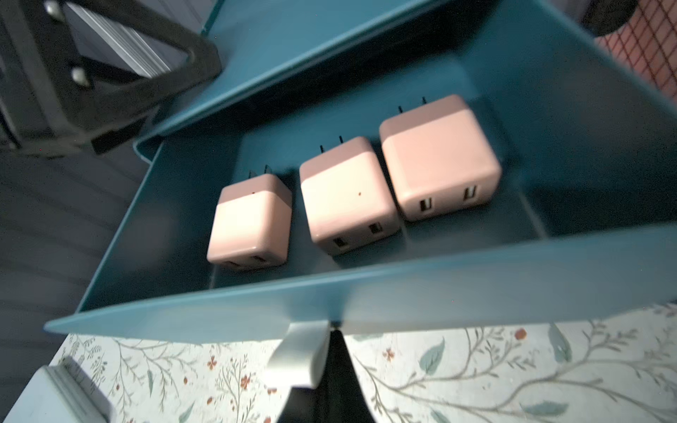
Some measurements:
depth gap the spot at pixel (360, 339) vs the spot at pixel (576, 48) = 0.179 meters.
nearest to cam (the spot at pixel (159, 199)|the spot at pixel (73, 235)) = The spot at pixel (159, 199).
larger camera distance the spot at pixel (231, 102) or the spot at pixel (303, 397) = The spot at pixel (231, 102).
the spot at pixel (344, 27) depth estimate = 0.104 meters.
